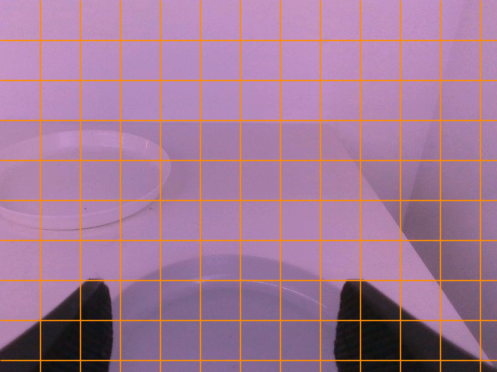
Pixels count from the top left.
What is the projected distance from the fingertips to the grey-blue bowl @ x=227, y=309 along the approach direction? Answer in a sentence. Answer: It's 18.4 centimeters.
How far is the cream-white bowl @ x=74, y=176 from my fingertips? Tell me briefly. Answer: About 40.5 centimeters.
